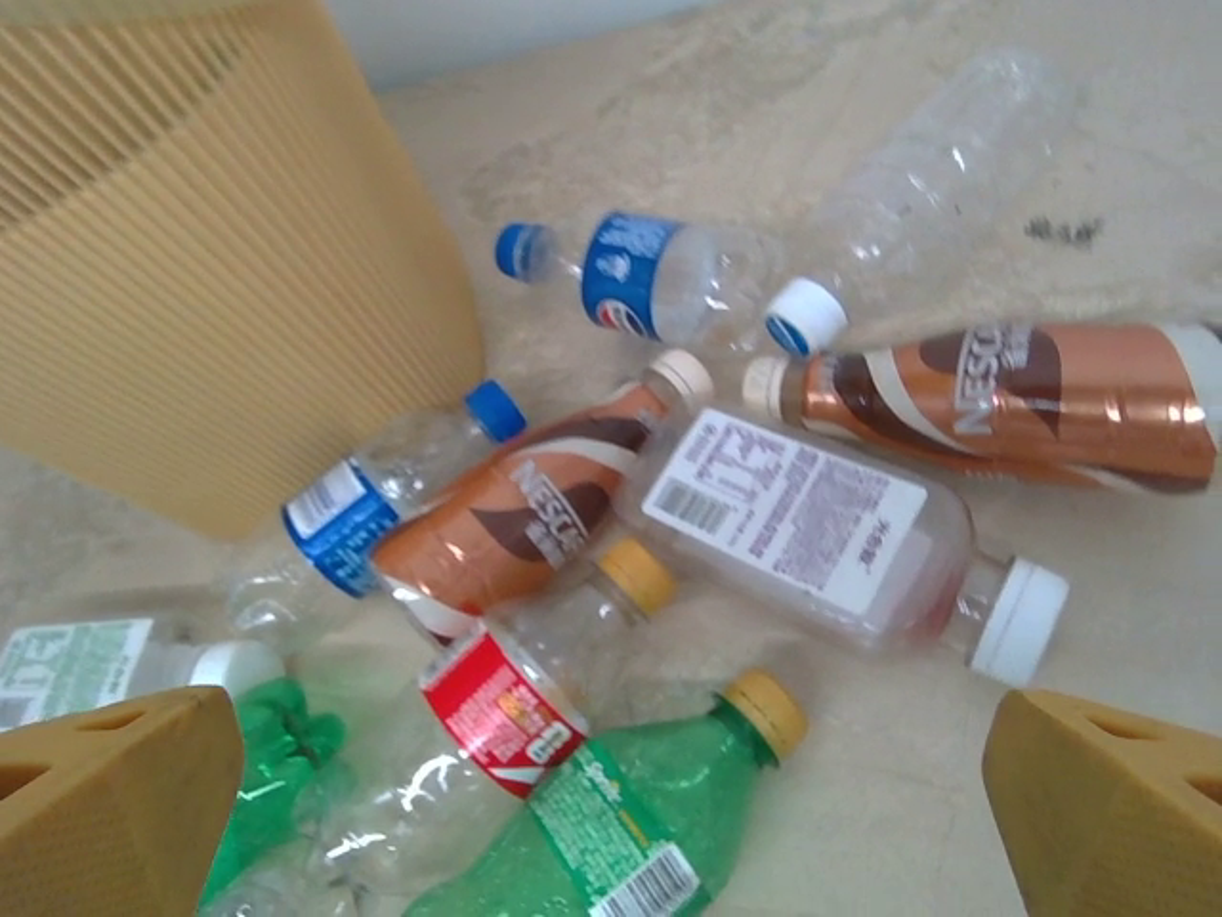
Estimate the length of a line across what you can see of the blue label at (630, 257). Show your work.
True size ≈ 5.3 cm
Opposite edges: (616, 329), (638, 217)
Size in pixels = √((638 - 616)² + (329 - 217)²) = 114 px
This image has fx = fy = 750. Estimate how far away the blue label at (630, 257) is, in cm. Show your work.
Distance from the camera = focal length · true size / size in pixels = 750 · 5.3 / 114 = 34.9 cm
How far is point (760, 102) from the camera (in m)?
0.46
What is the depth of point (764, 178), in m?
0.42
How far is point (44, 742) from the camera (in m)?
0.07
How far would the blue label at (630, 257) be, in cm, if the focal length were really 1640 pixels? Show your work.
Distance from the camera = focal length · true size / size in pixels = 1640 · 5.3 / 114 = 76.2 cm
